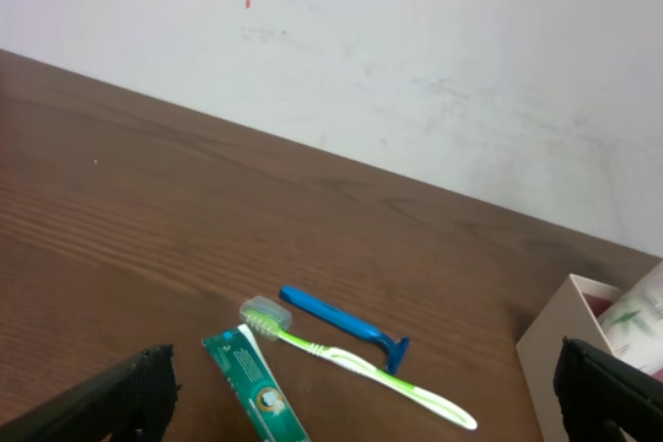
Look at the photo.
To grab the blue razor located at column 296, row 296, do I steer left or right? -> Left
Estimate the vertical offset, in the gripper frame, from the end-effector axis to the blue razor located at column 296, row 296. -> 12.7 cm down
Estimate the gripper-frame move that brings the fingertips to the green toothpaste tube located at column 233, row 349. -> 8.3 cm to the left, 12.4 cm down, 13.3 cm forward
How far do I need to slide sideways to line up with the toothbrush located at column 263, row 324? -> 6.9 cm to the left
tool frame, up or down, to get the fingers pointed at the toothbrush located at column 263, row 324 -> Down
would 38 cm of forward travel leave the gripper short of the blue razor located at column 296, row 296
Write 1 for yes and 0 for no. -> 0
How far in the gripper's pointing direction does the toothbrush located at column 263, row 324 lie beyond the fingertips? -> 15.9 cm
